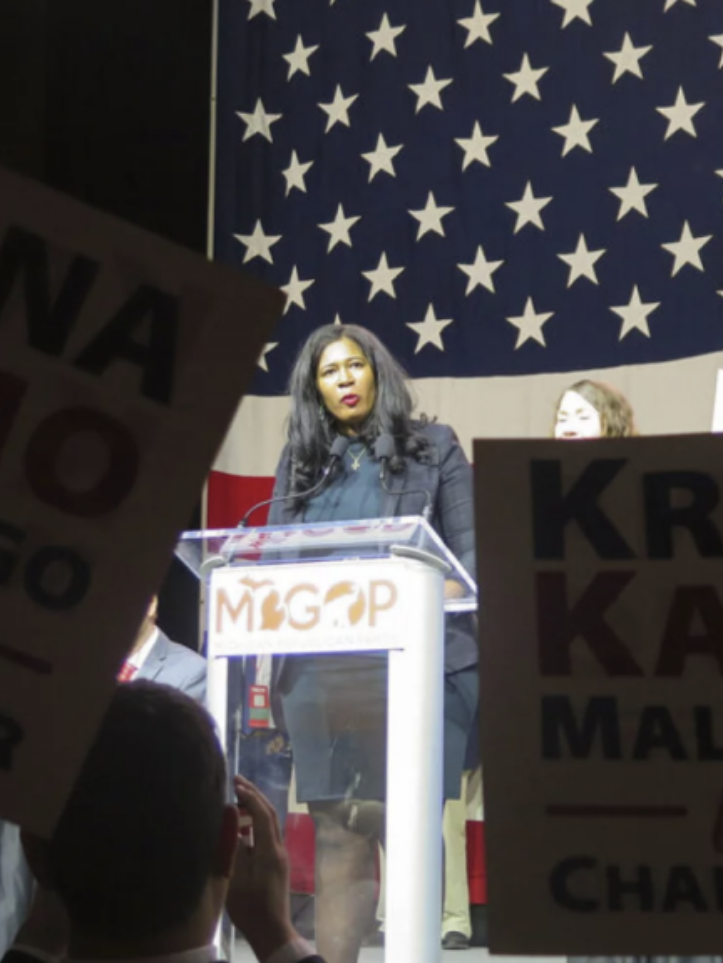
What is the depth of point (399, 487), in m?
3.701
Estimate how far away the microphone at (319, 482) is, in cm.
386.1
